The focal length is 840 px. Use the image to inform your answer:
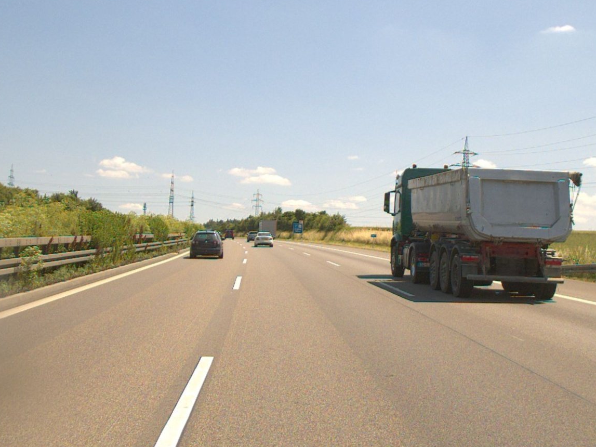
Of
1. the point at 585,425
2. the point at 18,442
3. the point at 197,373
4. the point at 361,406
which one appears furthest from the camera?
the point at 197,373

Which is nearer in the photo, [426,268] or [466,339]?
[466,339]

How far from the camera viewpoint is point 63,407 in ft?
23.6

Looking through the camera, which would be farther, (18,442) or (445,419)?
(445,419)

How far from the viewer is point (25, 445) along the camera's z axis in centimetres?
587

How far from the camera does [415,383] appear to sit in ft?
27.6

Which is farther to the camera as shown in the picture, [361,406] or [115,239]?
[115,239]

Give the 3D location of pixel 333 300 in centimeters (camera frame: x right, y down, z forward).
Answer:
(79, 162, 1855)

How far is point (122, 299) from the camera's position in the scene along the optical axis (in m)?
18.1

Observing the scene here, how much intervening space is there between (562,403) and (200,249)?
3660cm

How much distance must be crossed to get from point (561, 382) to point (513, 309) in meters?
8.38

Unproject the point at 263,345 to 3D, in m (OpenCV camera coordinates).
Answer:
(-0.45, 1.54, 11.09)

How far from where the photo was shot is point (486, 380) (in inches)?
341

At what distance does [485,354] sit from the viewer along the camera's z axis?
10.5 metres

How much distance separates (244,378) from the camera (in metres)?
8.65

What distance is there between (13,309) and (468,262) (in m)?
10.2

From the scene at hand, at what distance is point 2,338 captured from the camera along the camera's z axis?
38.1ft

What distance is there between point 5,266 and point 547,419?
1396 cm

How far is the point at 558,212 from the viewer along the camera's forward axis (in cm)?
1899

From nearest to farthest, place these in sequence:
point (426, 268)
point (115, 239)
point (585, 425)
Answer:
point (585, 425)
point (426, 268)
point (115, 239)

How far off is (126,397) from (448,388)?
316cm

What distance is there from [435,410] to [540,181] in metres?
13.0

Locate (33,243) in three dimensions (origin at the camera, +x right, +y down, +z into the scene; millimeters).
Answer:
(-6526, 476, 20680)
